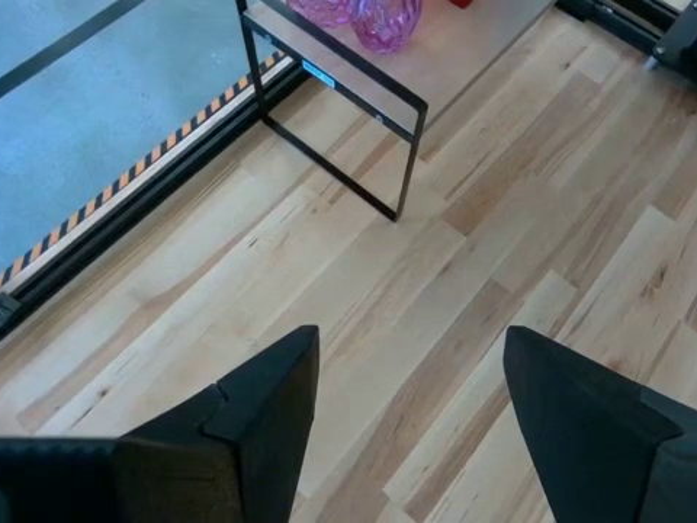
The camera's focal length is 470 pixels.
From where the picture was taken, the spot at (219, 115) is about 0.545 m away.
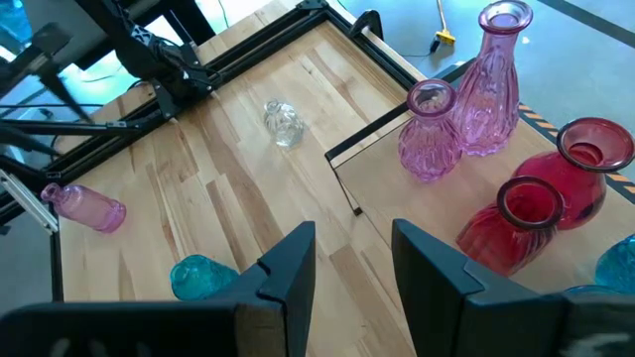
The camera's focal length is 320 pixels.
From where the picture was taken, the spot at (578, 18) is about 1.580 m away.
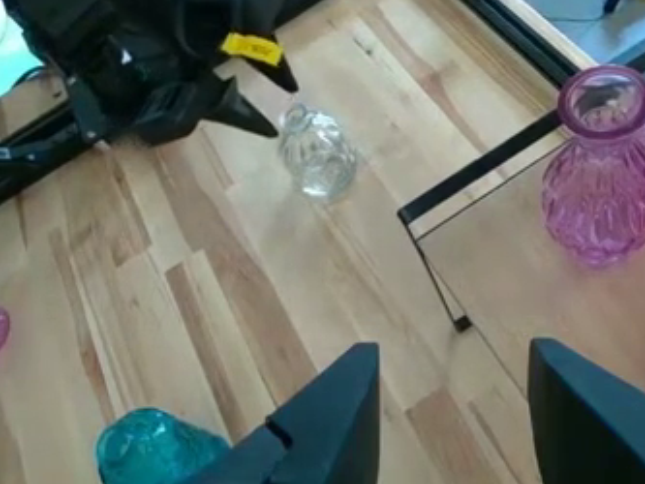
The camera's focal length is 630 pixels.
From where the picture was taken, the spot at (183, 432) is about 0.459 m away.
